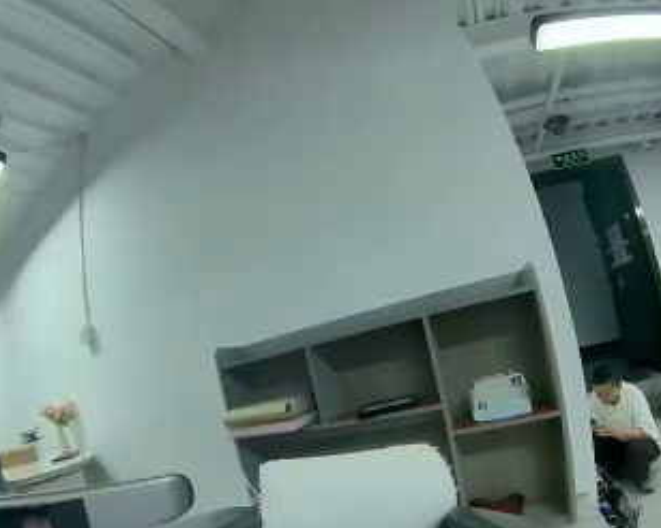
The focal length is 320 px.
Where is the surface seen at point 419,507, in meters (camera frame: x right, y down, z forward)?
(0.028, 0.078, 0.082)

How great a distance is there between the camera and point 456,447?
0.576 m

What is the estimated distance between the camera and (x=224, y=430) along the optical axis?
3.149 feet

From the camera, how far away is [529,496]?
21.94 inches

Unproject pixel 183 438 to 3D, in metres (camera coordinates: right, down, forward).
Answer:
(-0.568, 0.618, 1.037)

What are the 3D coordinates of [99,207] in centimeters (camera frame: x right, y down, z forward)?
(-116.5, -33.5, 152.0)

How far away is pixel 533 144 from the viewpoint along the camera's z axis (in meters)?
2.661

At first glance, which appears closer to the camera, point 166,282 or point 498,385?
point 498,385

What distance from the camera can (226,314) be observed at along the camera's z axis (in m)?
1.030

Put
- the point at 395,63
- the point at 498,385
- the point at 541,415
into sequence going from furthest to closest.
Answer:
1. the point at 395,63
2. the point at 498,385
3. the point at 541,415

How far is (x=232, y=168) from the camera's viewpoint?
1.131 meters

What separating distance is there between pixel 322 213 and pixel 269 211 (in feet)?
0.616

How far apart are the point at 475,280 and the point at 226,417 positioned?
0.749 metres

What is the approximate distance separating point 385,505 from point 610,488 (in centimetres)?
203.7

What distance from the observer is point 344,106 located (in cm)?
99.0

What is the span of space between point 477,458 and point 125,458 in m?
1.489

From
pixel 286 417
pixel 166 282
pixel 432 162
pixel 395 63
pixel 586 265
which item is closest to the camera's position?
pixel 286 417

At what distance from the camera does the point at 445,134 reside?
84.4 centimetres

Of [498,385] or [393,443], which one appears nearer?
[498,385]

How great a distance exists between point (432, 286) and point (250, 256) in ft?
1.869

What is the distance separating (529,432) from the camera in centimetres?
60.2

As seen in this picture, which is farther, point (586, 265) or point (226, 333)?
point (586, 265)

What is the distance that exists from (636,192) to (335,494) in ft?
12.589
